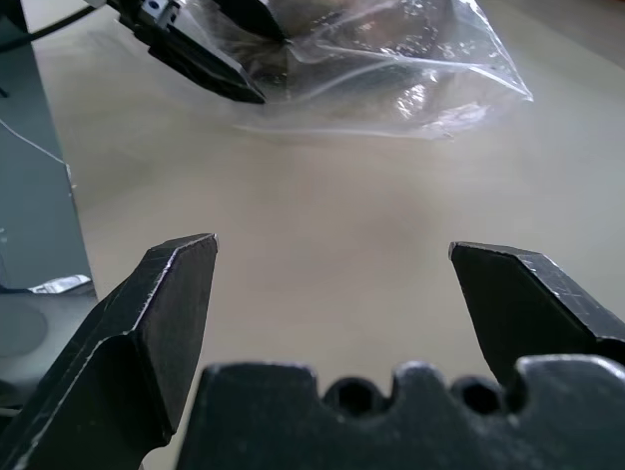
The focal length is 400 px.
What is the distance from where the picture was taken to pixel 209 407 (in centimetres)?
4.7

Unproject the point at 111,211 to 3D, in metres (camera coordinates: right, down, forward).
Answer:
(-0.108, -0.013, 0.209)

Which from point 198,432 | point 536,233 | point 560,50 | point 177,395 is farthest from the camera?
point 560,50

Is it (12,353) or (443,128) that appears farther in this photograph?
(12,353)

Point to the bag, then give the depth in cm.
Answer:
(410, 83), 22.4 cm

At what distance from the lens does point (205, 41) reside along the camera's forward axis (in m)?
0.221

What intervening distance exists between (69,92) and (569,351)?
1.039 ft

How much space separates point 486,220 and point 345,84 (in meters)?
0.112

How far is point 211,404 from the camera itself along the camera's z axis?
0.047m

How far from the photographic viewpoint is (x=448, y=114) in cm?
21.7

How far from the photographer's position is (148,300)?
0.063m

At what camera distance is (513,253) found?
7.7 centimetres

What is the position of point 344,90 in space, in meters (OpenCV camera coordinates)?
(0.019, -0.085, 0.230)

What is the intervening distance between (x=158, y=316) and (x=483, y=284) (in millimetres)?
67

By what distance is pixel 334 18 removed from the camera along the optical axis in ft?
0.796

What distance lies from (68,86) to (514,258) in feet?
1.010

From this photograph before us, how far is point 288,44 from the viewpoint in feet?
0.803

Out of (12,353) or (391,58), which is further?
(12,353)
